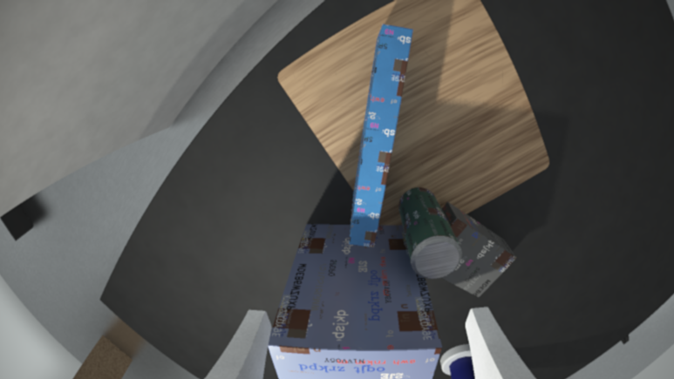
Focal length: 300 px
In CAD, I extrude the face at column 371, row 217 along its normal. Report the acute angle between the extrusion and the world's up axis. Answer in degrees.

0

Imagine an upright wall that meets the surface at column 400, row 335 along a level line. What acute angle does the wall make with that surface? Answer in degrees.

0

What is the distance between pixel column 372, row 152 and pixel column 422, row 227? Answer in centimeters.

9.9

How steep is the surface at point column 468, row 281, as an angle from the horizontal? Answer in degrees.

0

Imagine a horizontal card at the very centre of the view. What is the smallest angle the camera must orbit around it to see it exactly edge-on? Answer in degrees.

67

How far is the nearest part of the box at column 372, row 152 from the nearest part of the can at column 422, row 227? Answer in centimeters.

3.7

